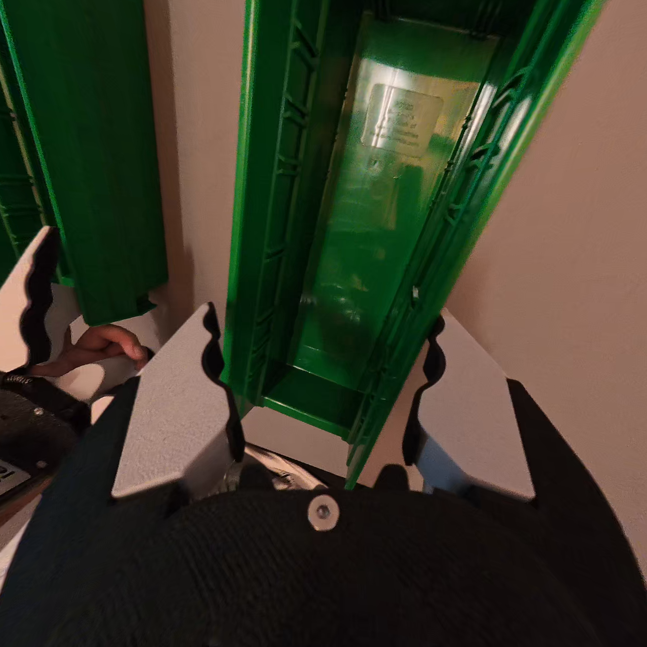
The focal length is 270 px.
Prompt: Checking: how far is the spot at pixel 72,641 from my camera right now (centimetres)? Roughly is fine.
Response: About 4 cm.

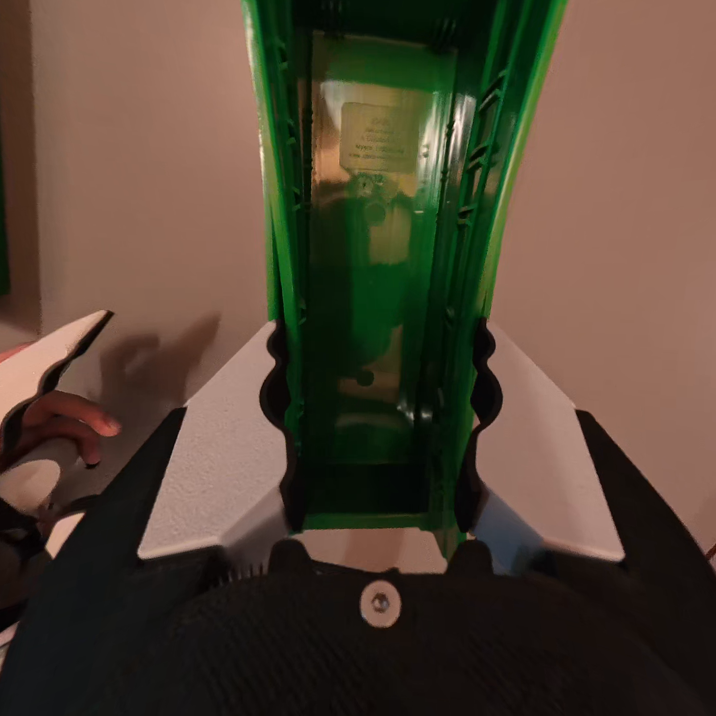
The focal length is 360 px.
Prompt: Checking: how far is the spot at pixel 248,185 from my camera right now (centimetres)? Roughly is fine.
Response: About 26 cm.

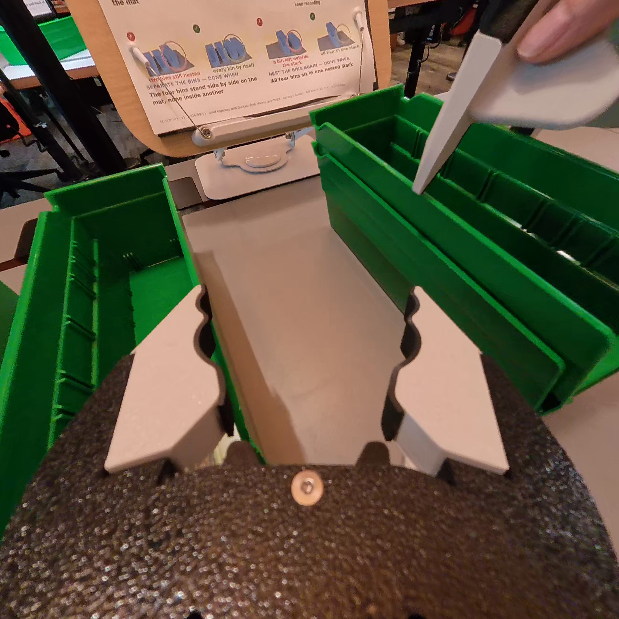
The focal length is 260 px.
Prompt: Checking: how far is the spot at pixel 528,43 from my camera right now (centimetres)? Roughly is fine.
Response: About 10 cm.

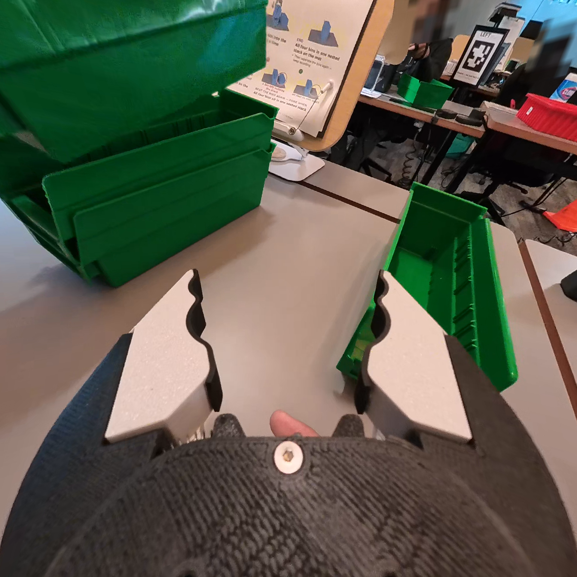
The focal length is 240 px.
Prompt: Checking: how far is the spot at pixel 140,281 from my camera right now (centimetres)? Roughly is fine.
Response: About 28 cm.

